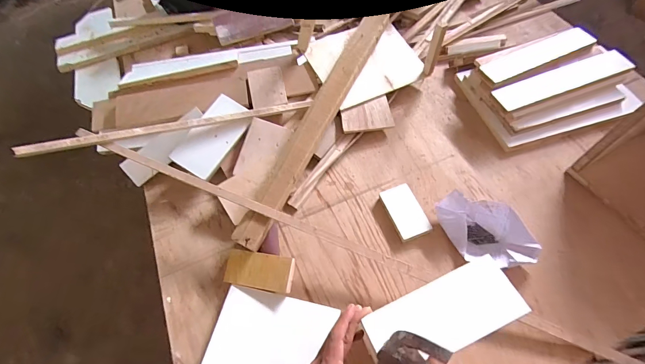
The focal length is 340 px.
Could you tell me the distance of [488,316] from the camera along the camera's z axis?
0.447 m

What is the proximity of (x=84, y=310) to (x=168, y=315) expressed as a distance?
1101 mm

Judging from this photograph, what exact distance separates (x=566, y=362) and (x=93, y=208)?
75.06 inches

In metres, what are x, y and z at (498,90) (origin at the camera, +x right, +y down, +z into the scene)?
(0.399, -0.207, 0.781)

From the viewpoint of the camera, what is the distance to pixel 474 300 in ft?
1.512

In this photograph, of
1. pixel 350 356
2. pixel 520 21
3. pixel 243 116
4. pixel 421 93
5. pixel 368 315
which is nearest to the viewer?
pixel 368 315

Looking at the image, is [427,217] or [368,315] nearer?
[368,315]

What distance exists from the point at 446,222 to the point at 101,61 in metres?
1.125

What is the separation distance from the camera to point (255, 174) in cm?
74.5

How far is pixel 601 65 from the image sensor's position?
0.759m

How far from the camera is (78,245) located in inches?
63.67

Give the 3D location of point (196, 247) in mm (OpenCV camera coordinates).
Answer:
(-261, 135, 711)

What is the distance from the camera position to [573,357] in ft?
1.842

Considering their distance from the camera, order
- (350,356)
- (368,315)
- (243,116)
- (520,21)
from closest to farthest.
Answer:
(368,315) → (350,356) → (243,116) → (520,21)

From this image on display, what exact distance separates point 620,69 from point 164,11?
4.200 ft

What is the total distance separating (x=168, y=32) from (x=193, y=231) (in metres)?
0.725

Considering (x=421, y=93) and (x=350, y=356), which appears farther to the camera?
(x=421, y=93)

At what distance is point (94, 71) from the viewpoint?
3.453 ft

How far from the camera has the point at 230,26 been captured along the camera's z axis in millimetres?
1000

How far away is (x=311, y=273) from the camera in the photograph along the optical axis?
0.660 m

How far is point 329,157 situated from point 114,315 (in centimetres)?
126.5

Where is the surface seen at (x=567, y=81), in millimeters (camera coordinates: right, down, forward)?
(530, -217, 744)

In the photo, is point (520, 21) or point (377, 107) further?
point (520, 21)
